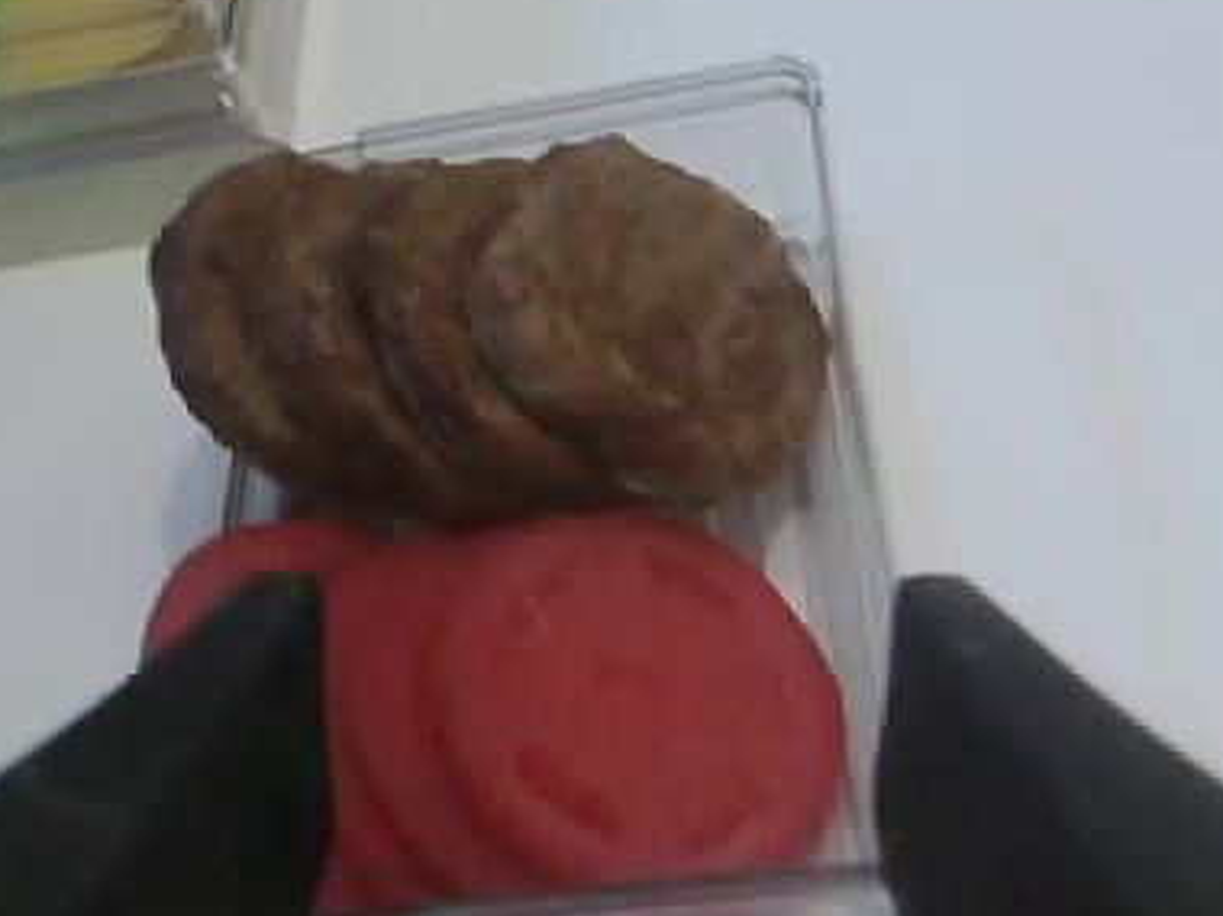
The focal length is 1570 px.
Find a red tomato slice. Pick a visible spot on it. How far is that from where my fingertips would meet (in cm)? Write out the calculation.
Where the fingertips would meet: pixel (603, 689), depth ≈ 12.2 cm
Red tomato slice: pixel (634, 691), depth ≈ 30.4 cm
Ahead = object depth − fingertip depth = 30.4 − 12.2 = 18.2 cm
Right of the fingertips ≈ 0.5 cm
Down from the fingertips ≈ 3.8 cm
Distance = √(ahead² + right² + down²) = √(18.2² + 0.5² + 3.8²) = 18.6 cm
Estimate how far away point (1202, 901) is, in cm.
7.3
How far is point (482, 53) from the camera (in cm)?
47.2
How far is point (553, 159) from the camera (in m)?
0.355
